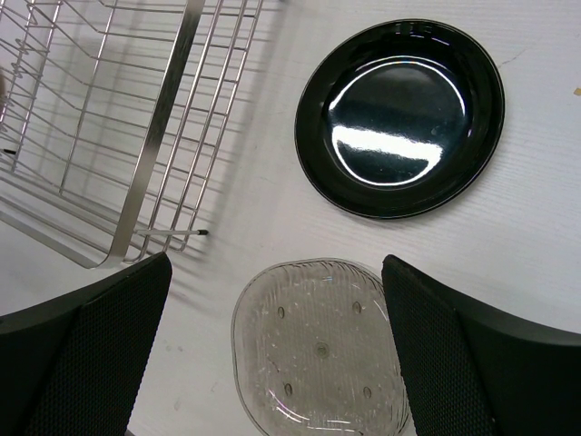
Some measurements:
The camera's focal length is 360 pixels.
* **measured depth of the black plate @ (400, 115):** 26.7 cm
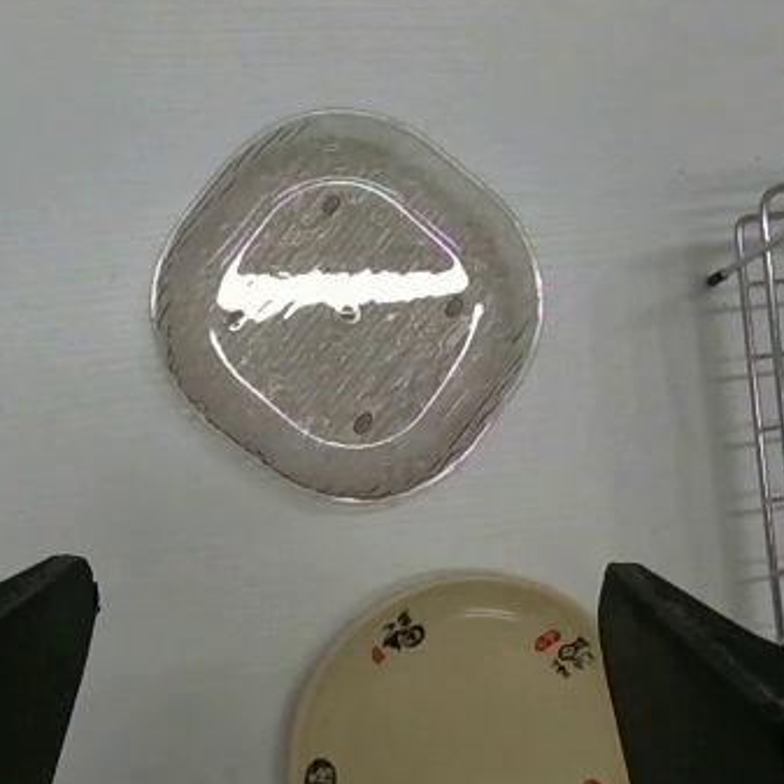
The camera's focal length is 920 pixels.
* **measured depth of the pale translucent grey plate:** 37.5 cm
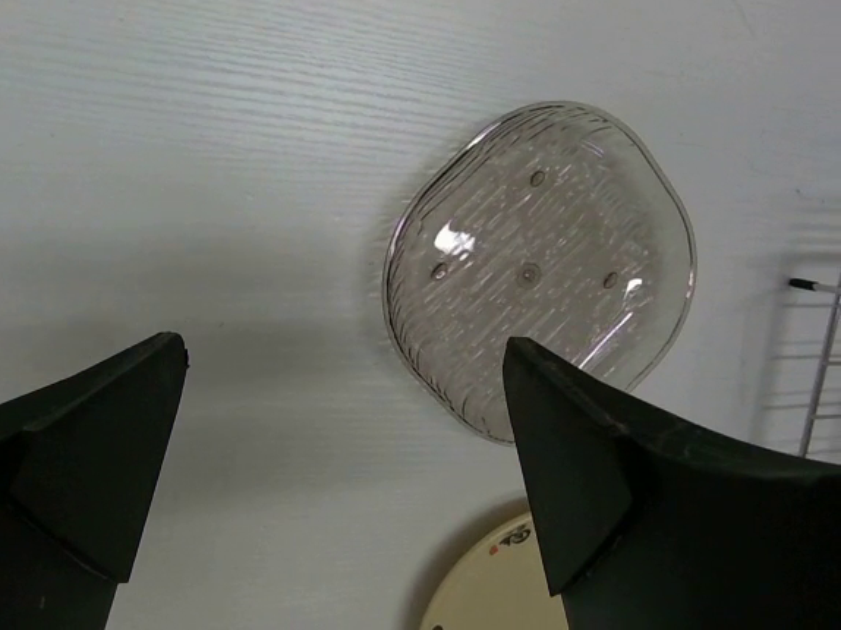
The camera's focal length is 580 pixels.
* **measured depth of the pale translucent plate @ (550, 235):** 27.1 cm
